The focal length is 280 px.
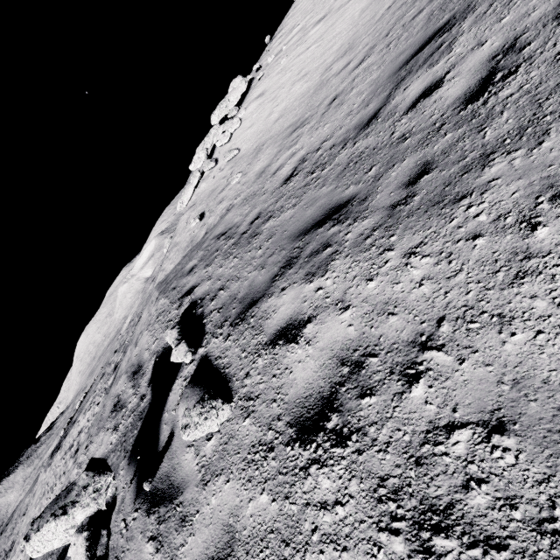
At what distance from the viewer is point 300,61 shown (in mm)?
12648

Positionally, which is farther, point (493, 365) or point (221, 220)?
point (221, 220)

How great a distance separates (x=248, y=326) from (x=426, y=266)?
2419mm

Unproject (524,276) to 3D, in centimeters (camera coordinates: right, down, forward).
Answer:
(156, -2, 179)

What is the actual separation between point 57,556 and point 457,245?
700 cm

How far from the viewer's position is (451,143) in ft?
10.2

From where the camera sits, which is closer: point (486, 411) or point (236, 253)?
point (486, 411)

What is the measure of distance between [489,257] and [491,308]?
1.35 feet

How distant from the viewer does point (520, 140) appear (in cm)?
241

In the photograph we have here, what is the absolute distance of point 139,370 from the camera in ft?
21.6

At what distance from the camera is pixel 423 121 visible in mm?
3867

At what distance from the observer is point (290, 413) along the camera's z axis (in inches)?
101

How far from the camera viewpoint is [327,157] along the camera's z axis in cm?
592

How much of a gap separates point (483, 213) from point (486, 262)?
48cm

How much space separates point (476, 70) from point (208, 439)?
557 cm

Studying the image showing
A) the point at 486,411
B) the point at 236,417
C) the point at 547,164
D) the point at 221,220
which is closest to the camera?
the point at 486,411

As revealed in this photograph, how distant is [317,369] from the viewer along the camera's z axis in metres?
2.61

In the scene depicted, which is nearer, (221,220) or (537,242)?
(537,242)

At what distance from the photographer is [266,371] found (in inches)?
123

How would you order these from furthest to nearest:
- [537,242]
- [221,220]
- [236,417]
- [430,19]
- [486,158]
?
[221,220] → [430,19] → [236,417] → [486,158] → [537,242]

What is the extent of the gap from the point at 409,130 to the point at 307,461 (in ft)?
14.2

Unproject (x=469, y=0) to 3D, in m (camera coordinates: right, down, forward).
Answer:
(3.23, -4.77, 4.78)

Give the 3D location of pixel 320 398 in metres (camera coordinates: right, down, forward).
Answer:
(0.35, 1.02, 2.41)
